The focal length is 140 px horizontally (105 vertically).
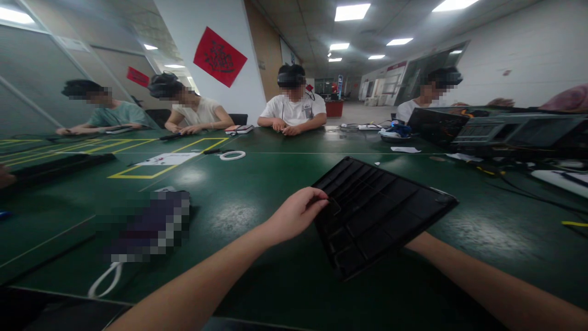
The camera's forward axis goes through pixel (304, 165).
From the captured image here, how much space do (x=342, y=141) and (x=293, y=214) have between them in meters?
0.766

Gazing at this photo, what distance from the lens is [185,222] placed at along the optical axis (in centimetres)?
36.8

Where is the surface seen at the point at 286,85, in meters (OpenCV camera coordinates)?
(-0.126, -0.747, 1.010)

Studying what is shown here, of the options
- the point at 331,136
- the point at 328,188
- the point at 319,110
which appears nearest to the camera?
the point at 328,188

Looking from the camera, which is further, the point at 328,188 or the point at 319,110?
the point at 319,110

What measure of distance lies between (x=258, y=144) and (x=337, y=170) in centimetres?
66.3

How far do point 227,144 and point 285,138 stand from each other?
35.9 centimetres

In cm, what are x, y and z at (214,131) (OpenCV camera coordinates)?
(-80.7, -40.3, 128.4)

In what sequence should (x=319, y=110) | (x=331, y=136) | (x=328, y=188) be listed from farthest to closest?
(x=319, y=110)
(x=331, y=136)
(x=328, y=188)

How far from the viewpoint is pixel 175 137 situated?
108.5cm

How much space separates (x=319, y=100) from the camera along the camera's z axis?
1.174 metres

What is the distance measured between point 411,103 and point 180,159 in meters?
1.825

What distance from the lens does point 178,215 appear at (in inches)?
13.96

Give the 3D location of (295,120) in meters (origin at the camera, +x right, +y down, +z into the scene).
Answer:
(-0.074, -0.509, 1.230)

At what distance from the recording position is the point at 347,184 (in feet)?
0.882

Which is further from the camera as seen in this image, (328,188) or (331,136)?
(331,136)

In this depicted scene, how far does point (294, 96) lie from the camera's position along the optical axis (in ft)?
3.615

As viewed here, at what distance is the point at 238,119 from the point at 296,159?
1.186 meters

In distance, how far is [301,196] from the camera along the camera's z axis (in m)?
0.230

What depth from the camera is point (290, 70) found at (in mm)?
946

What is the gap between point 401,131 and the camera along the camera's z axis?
732 millimetres

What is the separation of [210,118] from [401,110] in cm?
176.4
